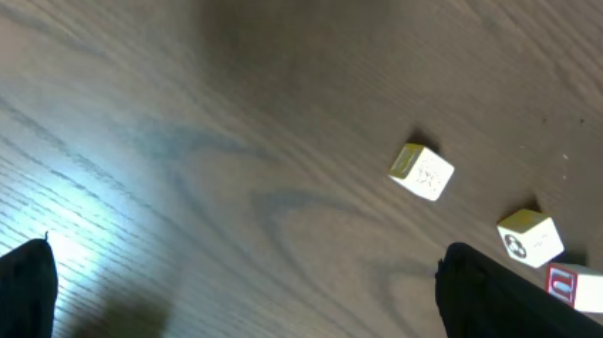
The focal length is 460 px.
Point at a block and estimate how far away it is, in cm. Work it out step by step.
Location: (526, 230)
Edge pixels: (506, 249), (554, 227)
Span in the image = sqrt((554 - 506)^2 + (249 - 227)^2) = 53 px
Real span ≈ 3.9 cm
Distance from the camera = focal length * real span / span in the image = 460 * 3.9 / 53 = 33.8 cm
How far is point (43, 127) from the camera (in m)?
0.319
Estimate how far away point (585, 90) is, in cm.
40.1
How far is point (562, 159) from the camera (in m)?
0.396
